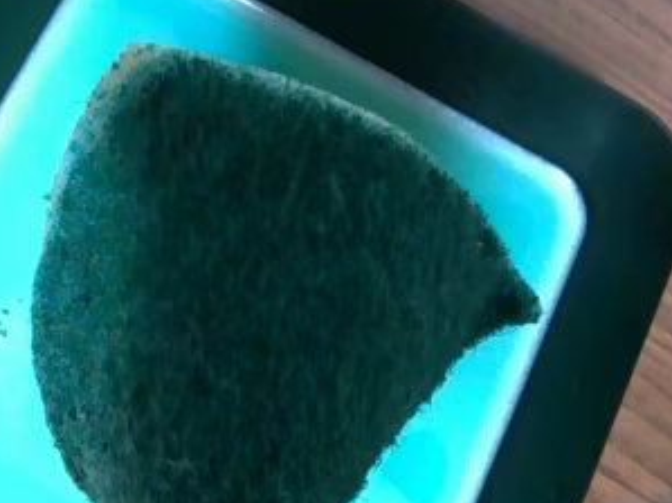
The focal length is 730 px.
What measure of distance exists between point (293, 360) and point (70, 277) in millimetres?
25

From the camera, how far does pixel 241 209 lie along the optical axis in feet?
0.24

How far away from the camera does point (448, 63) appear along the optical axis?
0.22 meters

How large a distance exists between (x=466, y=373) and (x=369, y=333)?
0.517ft

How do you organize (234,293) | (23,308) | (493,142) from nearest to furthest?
1. (234,293)
2. (23,308)
3. (493,142)

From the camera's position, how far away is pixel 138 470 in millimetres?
66

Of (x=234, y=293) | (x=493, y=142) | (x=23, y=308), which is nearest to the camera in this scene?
(x=234, y=293)

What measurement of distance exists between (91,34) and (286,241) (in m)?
0.16

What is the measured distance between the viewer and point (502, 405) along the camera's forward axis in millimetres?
225

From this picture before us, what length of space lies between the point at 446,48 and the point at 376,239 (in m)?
0.15

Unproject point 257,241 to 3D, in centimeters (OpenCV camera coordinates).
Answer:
(-0.8, -0.1, 7.2)

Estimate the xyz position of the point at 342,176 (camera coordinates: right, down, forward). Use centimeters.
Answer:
(0.0, -0.7, 7.6)

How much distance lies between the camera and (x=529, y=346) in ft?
0.76

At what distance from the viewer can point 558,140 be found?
0.758 feet

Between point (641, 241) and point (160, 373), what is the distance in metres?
0.18

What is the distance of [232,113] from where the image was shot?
74mm

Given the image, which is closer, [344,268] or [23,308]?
[344,268]

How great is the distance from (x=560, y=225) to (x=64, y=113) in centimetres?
15.3

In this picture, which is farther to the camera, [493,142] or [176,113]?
[493,142]

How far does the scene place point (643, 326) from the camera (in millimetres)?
204

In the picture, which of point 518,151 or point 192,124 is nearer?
point 192,124

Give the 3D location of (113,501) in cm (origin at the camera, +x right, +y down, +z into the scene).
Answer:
(-2.2, 2.5, 6.8)

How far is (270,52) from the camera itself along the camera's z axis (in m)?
0.22
